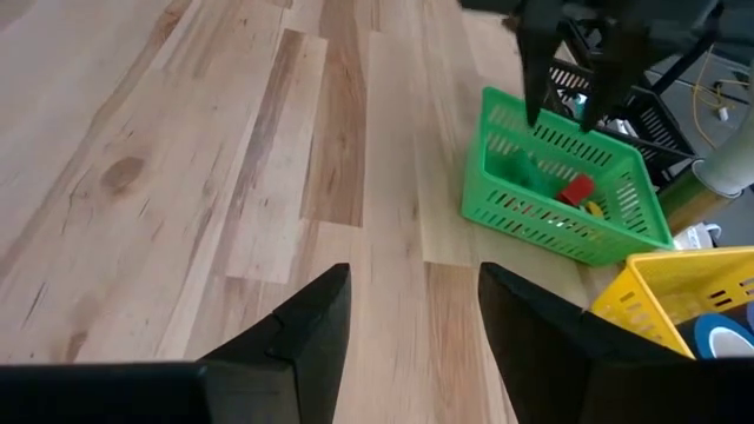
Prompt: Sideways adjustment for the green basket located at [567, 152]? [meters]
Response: right: 0.154m

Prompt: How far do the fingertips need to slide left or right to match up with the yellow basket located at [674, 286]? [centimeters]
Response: right: 22.3cm

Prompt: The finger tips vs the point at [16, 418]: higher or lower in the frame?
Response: higher

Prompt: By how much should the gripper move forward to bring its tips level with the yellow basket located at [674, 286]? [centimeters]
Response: 17.1cm

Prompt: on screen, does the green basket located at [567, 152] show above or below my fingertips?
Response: above

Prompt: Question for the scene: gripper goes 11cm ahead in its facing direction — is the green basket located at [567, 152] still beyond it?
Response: yep

